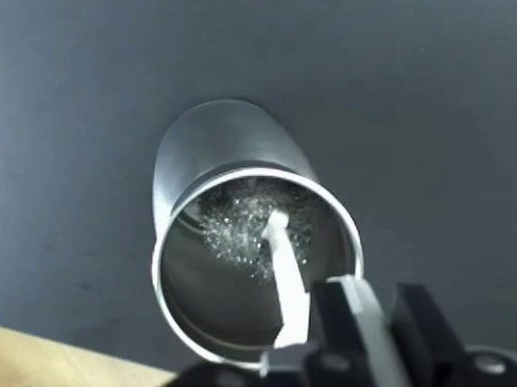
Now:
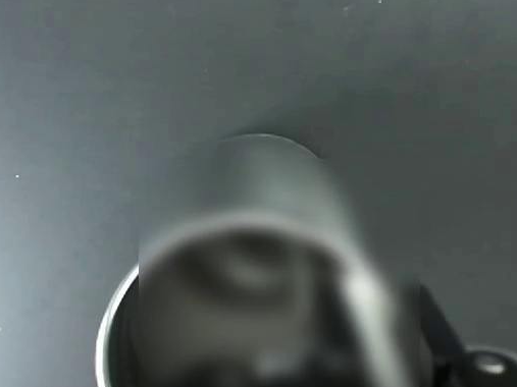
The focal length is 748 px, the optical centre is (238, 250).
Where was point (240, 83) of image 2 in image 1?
[177, 7]
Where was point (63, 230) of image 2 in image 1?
[0, 100]
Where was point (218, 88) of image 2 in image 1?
[158, 7]
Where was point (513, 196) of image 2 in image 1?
[377, 151]
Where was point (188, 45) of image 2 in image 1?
out of view
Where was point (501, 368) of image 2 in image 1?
on the gripper
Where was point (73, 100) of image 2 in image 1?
out of view
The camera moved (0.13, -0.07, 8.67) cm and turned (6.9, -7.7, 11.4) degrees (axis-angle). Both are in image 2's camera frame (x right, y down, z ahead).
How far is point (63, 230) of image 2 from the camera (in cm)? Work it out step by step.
In image 1: (0, 100)
Lens distortion: small
Without the rotation = (0, 100) rotated by (-6.9, 7.7, -11.4) degrees = (94, 233)
Shift in x = 94 − 63 = 31 px
Pixels from centre = 94 − 238 = -144 px
Depth = (focal length × move right − pixels from centre × move ahead) / shift = (748 × 0.13 − (-144) × 8.67) / 31 = (97.24 − (-1248.48)) / 31 = 1345.72 / 31 = 43.4 cm
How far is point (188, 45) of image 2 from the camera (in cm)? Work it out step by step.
In image 1: out of view, so can't triangulate
Estimated depth ≈ 41.1 cm
